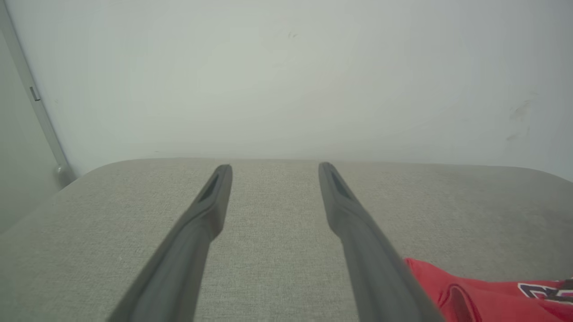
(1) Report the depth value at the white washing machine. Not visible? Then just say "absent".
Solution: absent
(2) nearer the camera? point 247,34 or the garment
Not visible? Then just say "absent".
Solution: the garment
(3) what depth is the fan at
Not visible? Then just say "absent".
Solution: absent
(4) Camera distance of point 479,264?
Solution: about 24.9cm
